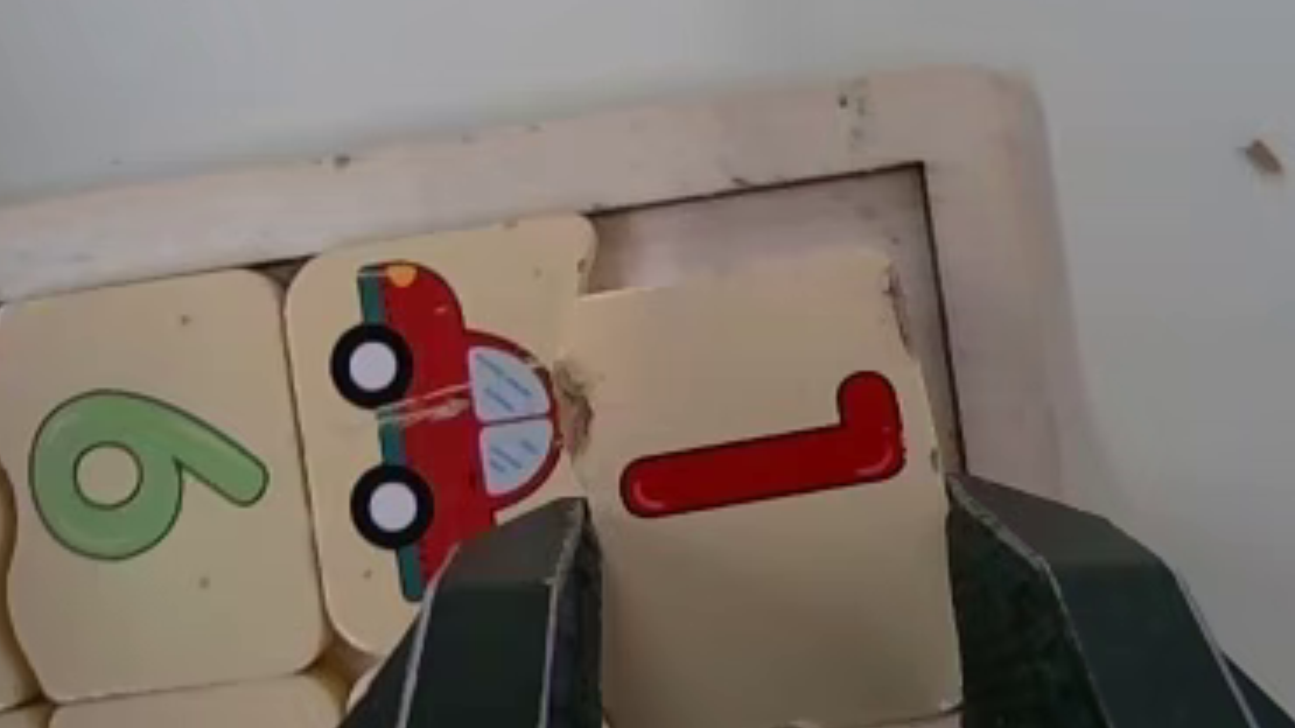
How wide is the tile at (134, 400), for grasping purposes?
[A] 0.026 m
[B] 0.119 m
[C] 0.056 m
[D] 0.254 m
[A] 0.026 m

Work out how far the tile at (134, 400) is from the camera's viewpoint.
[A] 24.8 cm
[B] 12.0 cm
[B] 12.0 cm

